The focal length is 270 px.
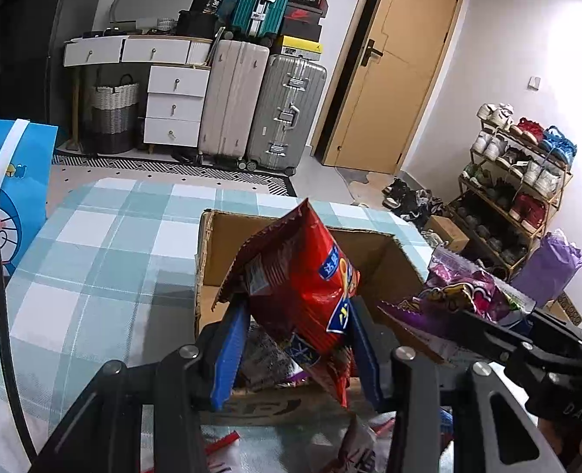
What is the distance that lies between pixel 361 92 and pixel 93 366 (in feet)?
7.277

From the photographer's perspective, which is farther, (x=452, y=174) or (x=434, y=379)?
(x=452, y=174)

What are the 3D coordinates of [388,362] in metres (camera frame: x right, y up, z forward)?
(0.029, -0.038, 0.069)

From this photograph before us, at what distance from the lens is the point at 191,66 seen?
1258 mm

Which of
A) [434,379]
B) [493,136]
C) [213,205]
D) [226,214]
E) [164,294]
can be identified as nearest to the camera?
[434,379]

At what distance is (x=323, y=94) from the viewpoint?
1.978 m

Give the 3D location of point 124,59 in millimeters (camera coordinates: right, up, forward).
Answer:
(-993, 1039, 1083)

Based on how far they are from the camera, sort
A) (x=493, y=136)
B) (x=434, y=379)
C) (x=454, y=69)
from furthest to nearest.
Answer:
1. (x=454, y=69)
2. (x=493, y=136)
3. (x=434, y=379)

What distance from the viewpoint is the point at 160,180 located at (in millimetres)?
1341

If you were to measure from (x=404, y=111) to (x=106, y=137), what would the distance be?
7.957 ft

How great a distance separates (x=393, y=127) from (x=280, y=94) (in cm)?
125.9

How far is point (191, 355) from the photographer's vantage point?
0.236 ft

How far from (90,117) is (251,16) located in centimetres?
121.6

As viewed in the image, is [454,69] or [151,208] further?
[454,69]

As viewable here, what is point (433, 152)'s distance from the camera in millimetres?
2168

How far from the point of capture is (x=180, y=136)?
150.0 centimetres

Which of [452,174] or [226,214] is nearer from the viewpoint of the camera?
[226,214]

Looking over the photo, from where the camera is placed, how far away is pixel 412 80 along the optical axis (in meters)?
1.902

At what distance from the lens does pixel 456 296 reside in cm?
12.6

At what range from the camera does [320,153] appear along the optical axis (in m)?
2.225

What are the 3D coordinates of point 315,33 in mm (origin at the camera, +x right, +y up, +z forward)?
(148, 1315, 1362)

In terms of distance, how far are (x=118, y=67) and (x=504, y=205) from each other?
8.696 feet

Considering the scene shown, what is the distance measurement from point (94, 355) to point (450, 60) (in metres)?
2.969
